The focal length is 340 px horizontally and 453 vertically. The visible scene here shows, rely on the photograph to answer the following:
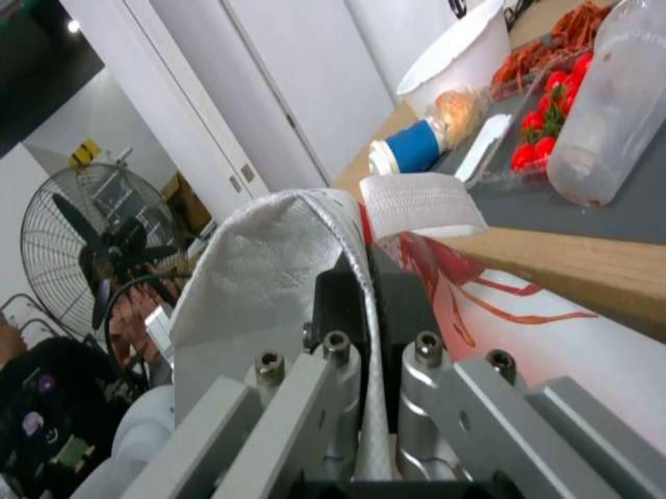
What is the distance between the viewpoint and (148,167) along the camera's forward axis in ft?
15.064

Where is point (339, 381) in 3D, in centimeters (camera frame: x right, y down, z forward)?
(0.1, 2.6, 9.0)

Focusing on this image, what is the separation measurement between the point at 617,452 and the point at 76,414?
1.574 metres

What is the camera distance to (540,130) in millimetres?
395

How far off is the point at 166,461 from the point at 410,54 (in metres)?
1.328

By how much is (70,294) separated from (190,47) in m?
0.753

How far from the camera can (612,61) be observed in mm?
283

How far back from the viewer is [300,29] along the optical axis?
1238mm

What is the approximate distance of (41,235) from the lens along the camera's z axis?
1.077 meters

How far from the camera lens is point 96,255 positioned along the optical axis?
1115 millimetres

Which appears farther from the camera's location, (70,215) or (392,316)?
(70,215)

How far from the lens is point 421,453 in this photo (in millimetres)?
93

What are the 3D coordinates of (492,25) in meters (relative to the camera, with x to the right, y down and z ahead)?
(0.260, -0.280, 0.551)

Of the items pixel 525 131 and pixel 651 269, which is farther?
pixel 525 131

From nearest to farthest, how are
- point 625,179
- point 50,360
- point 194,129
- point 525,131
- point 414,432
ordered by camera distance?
point 414,432 → point 625,179 → point 525,131 → point 194,129 → point 50,360

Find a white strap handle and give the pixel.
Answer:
(420, 204)

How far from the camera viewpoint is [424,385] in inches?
3.41

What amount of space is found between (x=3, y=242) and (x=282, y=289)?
12.112 feet
